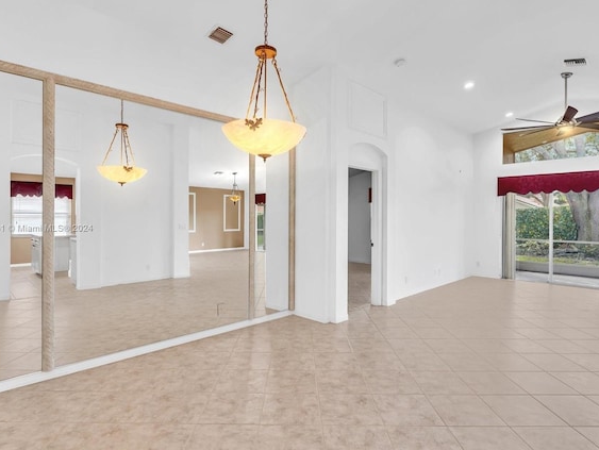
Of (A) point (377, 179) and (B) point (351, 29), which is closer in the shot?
(B) point (351, 29)

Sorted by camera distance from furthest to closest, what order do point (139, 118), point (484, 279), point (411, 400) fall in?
point (484, 279), point (139, 118), point (411, 400)

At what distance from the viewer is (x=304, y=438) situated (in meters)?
1.97

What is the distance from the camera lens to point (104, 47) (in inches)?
120

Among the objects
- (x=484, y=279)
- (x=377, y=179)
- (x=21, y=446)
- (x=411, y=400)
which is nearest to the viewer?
(x=21, y=446)

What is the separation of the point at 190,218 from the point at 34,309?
1.86 meters

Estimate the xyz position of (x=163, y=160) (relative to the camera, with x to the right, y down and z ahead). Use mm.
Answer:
(-1579, -749, 3807)

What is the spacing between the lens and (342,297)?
4.29 m

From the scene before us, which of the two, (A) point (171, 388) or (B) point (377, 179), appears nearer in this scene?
(A) point (171, 388)

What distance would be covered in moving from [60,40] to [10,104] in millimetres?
682

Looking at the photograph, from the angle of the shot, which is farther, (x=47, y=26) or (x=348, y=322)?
(x=348, y=322)

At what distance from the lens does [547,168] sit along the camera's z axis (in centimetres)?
703

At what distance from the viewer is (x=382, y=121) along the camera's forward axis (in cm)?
495

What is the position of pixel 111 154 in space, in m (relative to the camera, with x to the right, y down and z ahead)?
(-1.90, -0.71, 3.31)

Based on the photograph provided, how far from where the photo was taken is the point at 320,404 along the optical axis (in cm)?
234

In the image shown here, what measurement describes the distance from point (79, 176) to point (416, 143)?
5.21m

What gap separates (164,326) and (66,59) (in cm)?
278

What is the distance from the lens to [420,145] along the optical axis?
6115 mm

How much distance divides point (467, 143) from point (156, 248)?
23.5 ft

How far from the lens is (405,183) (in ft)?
18.8

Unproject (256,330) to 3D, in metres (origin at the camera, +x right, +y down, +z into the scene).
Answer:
(-0.51, 1.26, 3.92)

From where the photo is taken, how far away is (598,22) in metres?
3.80

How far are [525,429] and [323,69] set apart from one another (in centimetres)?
408
